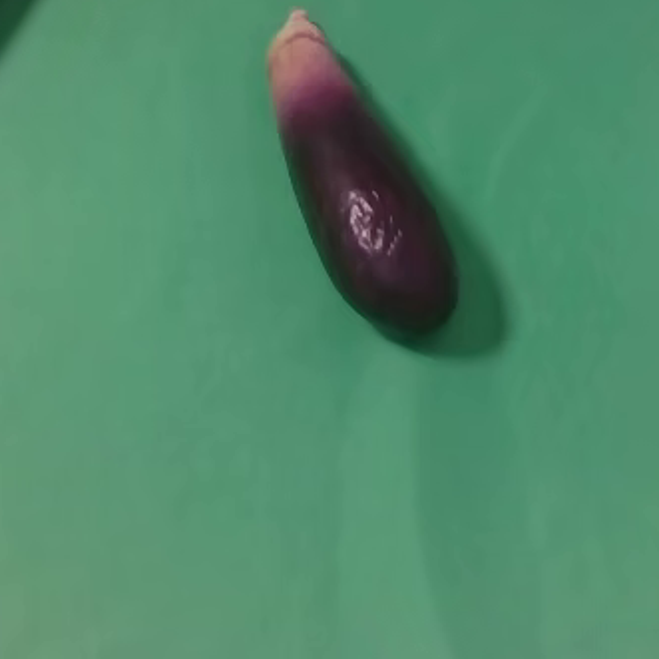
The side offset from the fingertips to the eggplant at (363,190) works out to 0.6 cm to the left.
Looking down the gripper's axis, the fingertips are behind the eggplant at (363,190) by 27.0 cm.
